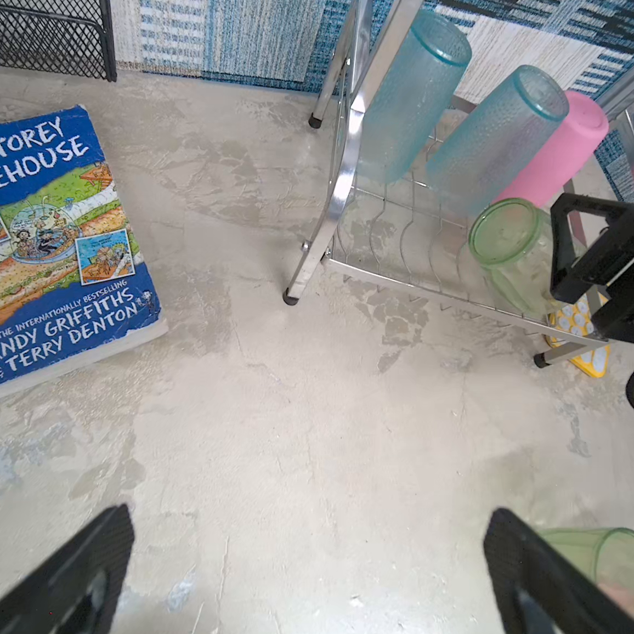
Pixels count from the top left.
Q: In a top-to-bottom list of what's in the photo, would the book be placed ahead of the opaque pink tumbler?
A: no
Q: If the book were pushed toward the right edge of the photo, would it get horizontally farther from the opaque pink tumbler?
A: no
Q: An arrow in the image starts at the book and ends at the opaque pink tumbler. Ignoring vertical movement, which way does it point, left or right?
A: right
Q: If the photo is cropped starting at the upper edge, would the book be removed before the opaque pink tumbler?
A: no
